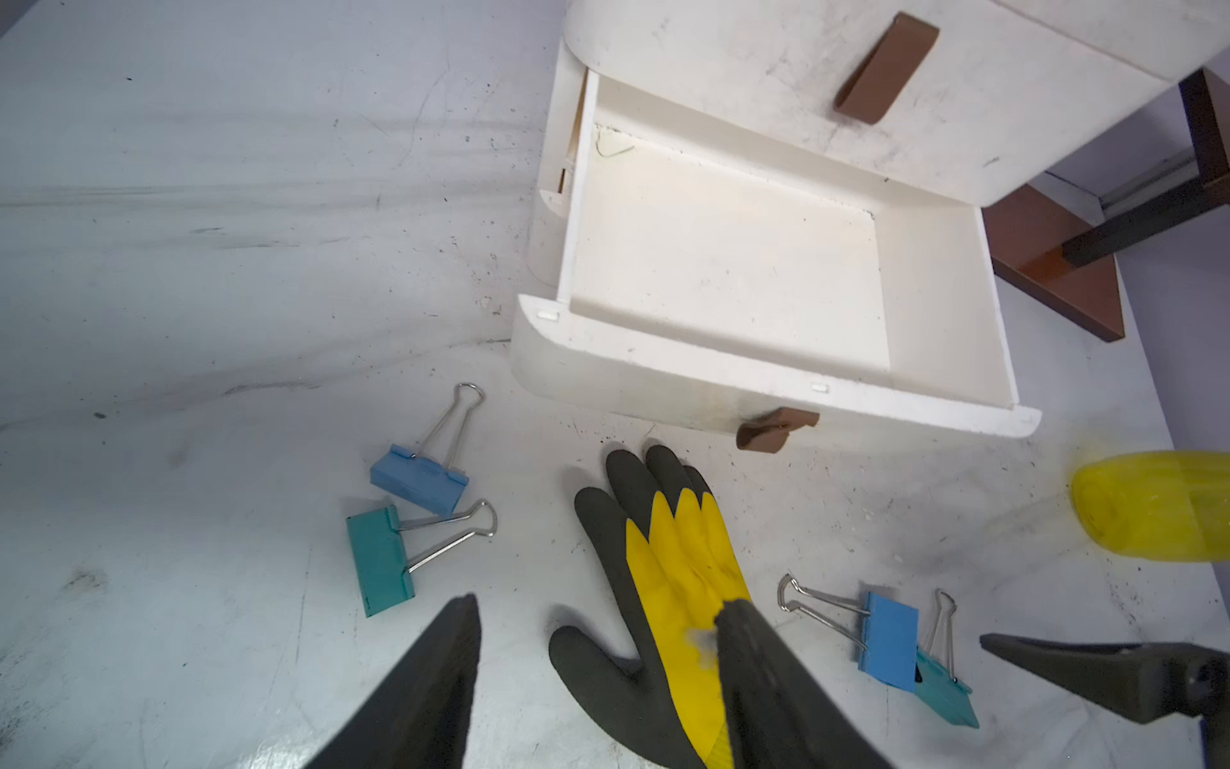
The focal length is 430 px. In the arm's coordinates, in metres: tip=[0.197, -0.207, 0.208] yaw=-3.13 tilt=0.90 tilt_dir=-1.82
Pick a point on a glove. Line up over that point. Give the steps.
Glove: pixel (660, 537)
Going straight down, the gripper lands at: (511, 587)
Error right in the picture ≈ 0.087 m
Error up in the picture ≈ 0.027 m
Picture right, in the arm's axes = (cos(yaw), sin(yaw)) = (cos(-3.13), sin(-3.13)) = (-1.000, -0.012)
Picture up, in the arm's axes = (-sin(yaw), cos(yaw)) = (0.012, -1.000)
Move = error right × picture right + error up × picture up = 0.087 × (-1.000, -0.012) + 0.027 × (0.012, -1.000) = (-0.087, -0.028) m
New position = tip + move = (0.197, -0.207) + (-0.087, -0.028) = (0.110, -0.235) m
Length of the move = √((-0.087)² + (-0.028)²) = 0.091 m
Lined up before the move (within 0.02 m)? 0.091 ≥ 0.02, so no
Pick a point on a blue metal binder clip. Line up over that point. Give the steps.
Blue metal binder clip: pixel (890, 620)
Going straight down, the gripper lands at: (511, 587)
Error right in the picture ≈ 0.265 m
Error up in the picture ≈ -0.023 m
Picture right, in the arm's axes = (cos(yaw), sin(yaw)) = (cos(-3.13), sin(-3.13)) = (-1.000, -0.012)
Picture up, in the arm's axes = (-sin(yaw), cos(yaw)) = (0.012, -1.000)
Move = error right × picture right + error up × picture up = 0.265 × (-1.000, -0.012) + (-0.023) × (0.012, -1.000) = (-0.265, 0.020) m
New position = tip + move = (0.197, -0.207) + (-0.265, 0.020) = (-0.068, -0.187) m
Length of the move = √((-0.265)² + 0.020²) = 0.266 m
Lined up before the move (within 0.02 m)? 0.266 ≥ 0.02, so no
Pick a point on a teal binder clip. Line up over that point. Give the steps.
Teal binder clip: pixel (942, 690)
Going straight down, the gripper lands at: (511, 587)
Error right in the picture ≈ 0.299 m
Error up in the picture ≈ -0.065 m
Picture right, in the arm's axes = (cos(yaw), sin(yaw)) = (cos(-3.13), sin(-3.13)) = (-1.000, -0.012)
Picture up, in the arm's axes = (-sin(yaw), cos(yaw)) = (0.012, -1.000)
Move = error right × picture right + error up × picture up = 0.299 × (-1.000, -0.012) + (-0.065) × (0.012, -1.000) = (-0.300, 0.061) m
New position = tip + move = (0.197, -0.207) + (-0.300, 0.061) = (-0.103, -0.146) m
Length of the move = √((-0.300)² + 0.061²) = 0.306 m
Lined up before the move (within 0.02 m)? 0.306 ≥ 0.02, so no
